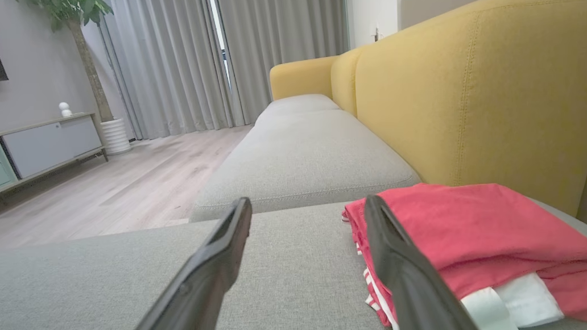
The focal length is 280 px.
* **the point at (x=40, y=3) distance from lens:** 262 centimeters
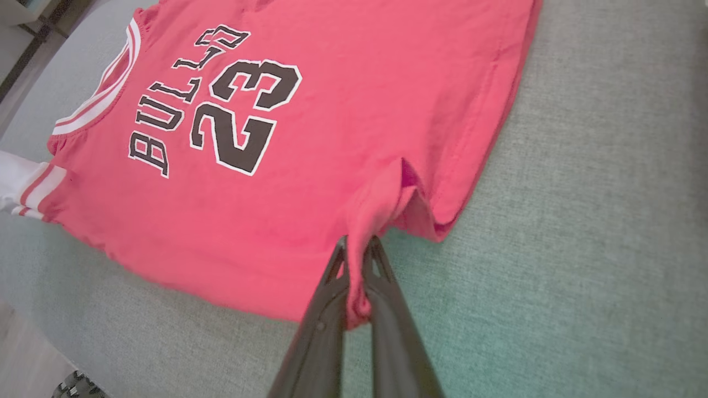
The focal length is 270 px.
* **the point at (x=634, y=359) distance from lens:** 11 centimeters
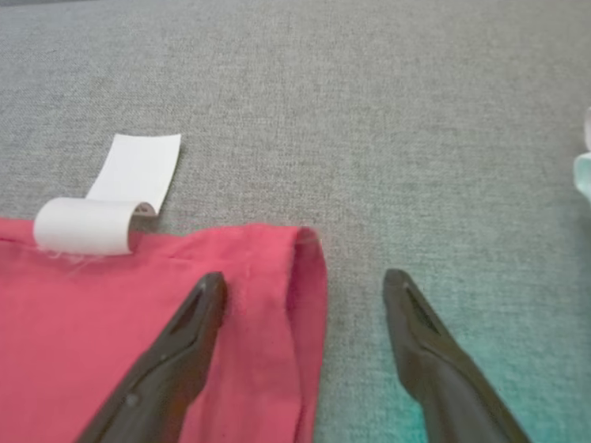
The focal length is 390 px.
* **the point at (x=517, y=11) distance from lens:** 20 centimeters
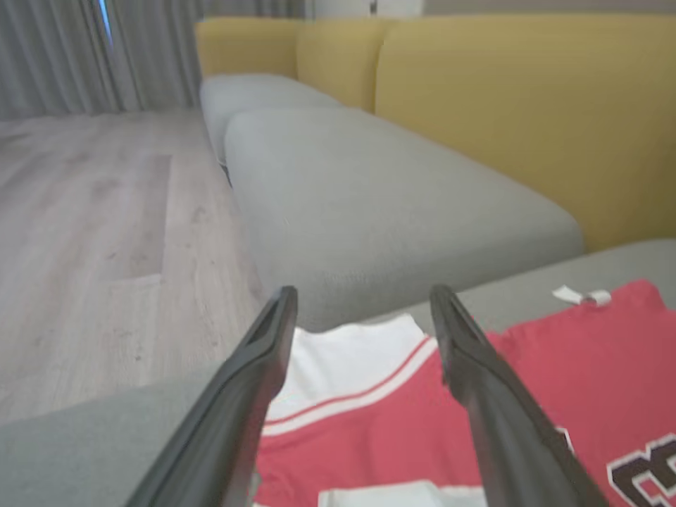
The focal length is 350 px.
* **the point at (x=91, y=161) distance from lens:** 185 centimeters
